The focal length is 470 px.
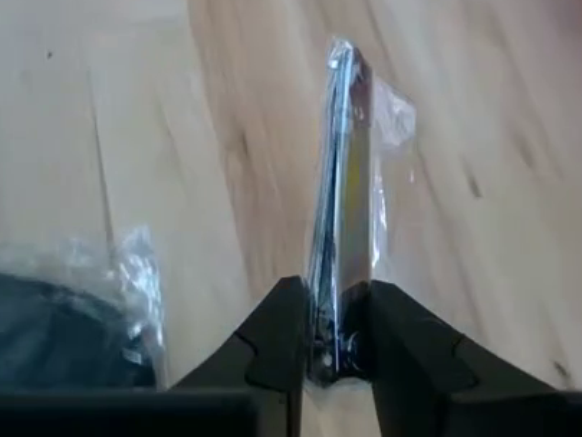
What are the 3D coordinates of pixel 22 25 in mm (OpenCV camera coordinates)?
(-109, -79, 188)

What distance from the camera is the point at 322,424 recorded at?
0.511ft

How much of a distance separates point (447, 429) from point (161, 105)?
15.9 cm

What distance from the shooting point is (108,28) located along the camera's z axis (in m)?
0.190

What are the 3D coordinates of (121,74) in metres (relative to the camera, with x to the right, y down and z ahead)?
(-0.068, -0.058, 0.185)

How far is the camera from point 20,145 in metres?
0.174

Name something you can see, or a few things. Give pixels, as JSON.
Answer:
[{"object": "clear wrapper", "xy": [342, 171]}]

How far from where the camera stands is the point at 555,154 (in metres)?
0.188

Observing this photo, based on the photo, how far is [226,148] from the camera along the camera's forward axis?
7.08 inches

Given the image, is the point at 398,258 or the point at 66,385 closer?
the point at 66,385

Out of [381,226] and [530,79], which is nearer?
[381,226]

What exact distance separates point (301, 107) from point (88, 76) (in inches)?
3.35

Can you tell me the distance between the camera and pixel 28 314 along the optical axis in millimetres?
153

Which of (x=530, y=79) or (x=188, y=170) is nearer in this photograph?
(x=188, y=170)

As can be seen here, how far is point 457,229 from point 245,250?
8.1cm

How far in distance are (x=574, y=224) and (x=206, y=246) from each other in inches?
5.58

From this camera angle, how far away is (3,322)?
15.2 cm

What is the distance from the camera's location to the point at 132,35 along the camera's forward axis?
0.624ft
